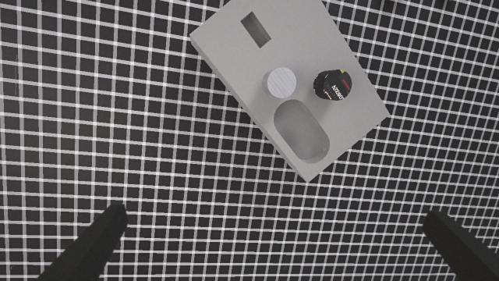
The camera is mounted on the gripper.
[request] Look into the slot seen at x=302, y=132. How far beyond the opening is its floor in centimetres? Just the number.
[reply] 1.8
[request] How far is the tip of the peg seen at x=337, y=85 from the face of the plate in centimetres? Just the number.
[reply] 2.6
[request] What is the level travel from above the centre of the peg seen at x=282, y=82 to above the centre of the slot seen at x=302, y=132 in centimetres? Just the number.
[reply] 6.7
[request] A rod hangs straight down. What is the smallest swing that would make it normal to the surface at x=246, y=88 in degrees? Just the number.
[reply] 0
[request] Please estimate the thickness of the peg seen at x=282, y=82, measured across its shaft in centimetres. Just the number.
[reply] 3.1
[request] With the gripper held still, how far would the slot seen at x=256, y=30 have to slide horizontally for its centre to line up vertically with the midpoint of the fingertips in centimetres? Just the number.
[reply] 10.3
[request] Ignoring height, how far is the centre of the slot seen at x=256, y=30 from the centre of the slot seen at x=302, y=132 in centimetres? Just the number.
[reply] 12.4
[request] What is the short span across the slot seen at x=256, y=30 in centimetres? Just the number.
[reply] 1.6
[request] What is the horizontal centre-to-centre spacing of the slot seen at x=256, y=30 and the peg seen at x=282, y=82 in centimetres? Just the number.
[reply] 5.8
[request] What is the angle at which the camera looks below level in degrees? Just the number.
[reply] 74
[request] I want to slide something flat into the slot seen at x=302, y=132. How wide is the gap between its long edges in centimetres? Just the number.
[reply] 4.4
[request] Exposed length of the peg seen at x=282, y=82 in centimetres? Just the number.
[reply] 2.4
